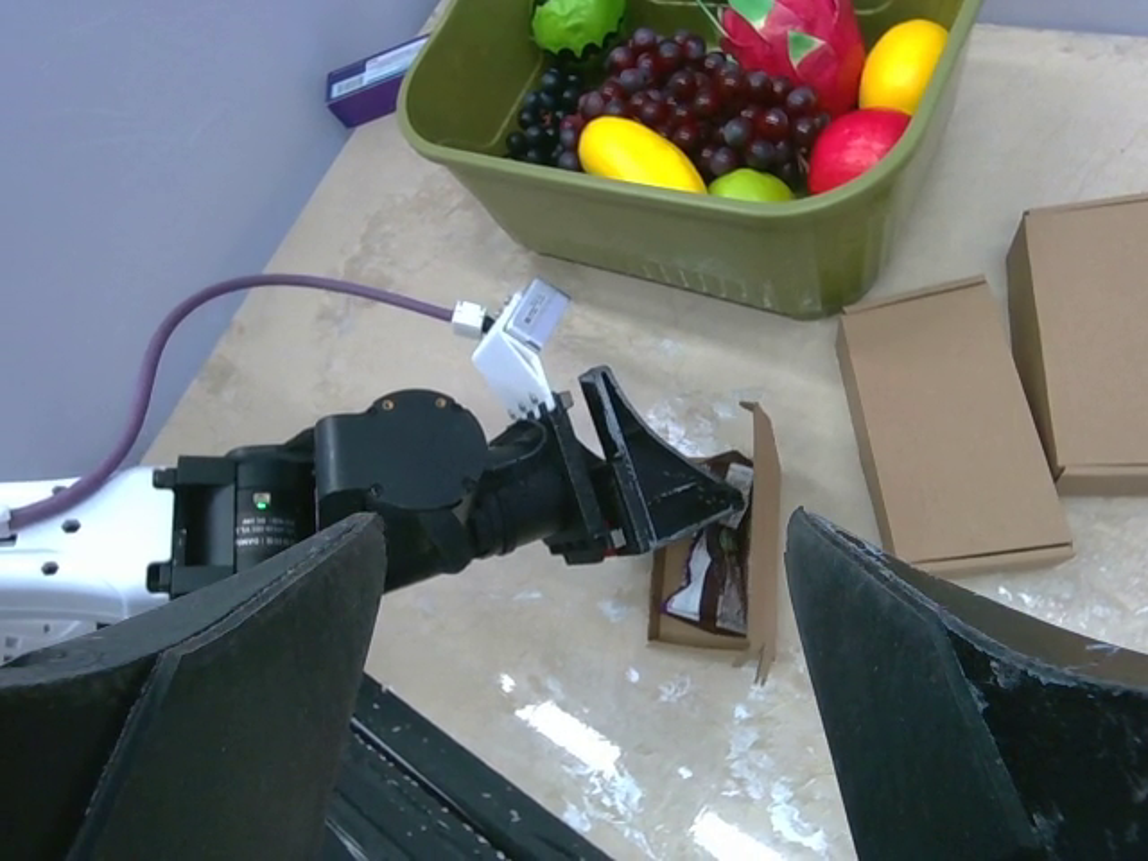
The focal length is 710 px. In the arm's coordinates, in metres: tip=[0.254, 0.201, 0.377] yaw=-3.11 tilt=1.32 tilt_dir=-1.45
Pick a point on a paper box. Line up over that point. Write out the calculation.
Paper box: at (766, 565)
Spot straight below the gripper: (781, 682)
Offset right in the picture ≈ 0.004 m
Offset up in the picture ≈ 0.065 m
Picture right, in the arm's axes = (cos(yaw), sin(yaw)) = (cos(-3.11), sin(-3.11)) = (-1.000, -0.032)
Picture up, in the arm's axes = (-sin(yaw), cos(yaw)) = (0.032, -1.000)
Move = offset right * picture right + offset up * picture up = 0.004 * (-1.000, -0.032) + 0.065 * (0.032, -1.000) = (-0.002, -0.065) m
New position = tip + move = (0.254, 0.201) + (-0.002, -0.065) = (0.252, 0.136) m
Distance to move = sqrt((-0.002)^2 + (-0.065)^2) = 0.065 m
Lined up already (within 0.02 m)? 0.065 >= 0.02, so no
